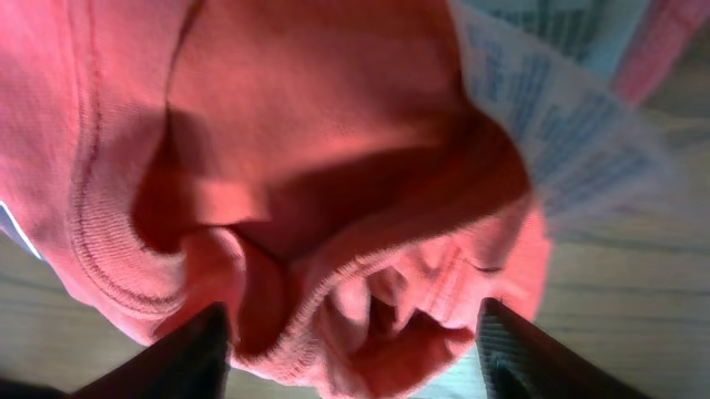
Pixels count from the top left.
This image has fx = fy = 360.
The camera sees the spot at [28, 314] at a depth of 24.5 cm.
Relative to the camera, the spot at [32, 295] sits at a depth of 23.0 cm.
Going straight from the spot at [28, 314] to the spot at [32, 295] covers 2.8 cm.
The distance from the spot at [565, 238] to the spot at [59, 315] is 30.1 cm.
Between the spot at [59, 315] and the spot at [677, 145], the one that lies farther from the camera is the spot at [59, 315].
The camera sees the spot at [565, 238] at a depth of 13.5 cm.
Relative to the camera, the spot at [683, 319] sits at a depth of 14.6 cm.
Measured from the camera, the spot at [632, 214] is 12.5 cm away.
